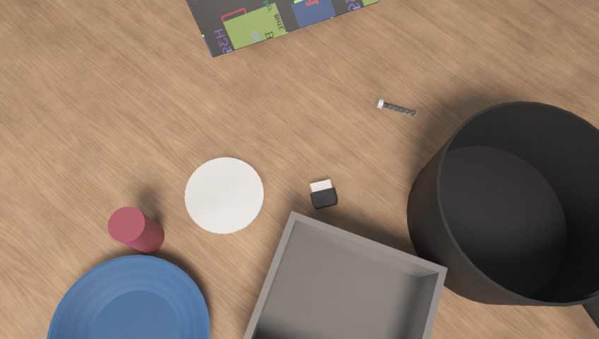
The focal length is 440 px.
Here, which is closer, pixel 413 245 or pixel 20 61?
pixel 413 245

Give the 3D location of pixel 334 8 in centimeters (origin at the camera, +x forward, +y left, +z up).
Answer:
(42.4, -3.4, 15.6)

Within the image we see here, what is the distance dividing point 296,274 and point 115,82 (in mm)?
332

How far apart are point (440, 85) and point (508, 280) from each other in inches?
10.06

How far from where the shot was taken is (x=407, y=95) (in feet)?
1.88

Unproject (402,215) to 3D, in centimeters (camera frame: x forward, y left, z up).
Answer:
(52.2, -12.3, -5.4)

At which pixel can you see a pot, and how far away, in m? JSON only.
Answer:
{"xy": [513, 208], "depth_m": 0.526}

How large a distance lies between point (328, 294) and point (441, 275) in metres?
0.13

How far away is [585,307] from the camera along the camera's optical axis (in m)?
0.40

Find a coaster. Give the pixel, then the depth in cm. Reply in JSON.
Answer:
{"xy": [224, 195], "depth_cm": 51.6}

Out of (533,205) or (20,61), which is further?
(20,61)

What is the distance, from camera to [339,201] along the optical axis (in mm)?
524

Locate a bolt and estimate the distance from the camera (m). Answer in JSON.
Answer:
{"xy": [395, 107], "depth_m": 0.555}

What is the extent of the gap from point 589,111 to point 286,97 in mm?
398

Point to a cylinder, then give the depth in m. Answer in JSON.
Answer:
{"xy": [135, 229], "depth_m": 0.427}

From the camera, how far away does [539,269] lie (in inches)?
19.88

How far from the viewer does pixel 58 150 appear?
53.0 centimetres

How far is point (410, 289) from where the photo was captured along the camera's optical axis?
1.617 feet

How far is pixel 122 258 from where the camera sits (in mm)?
471

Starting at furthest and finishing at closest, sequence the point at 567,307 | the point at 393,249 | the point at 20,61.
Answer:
the point at 20,61 → the point at 567,307 → the point at 393,249

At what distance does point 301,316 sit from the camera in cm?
48.0
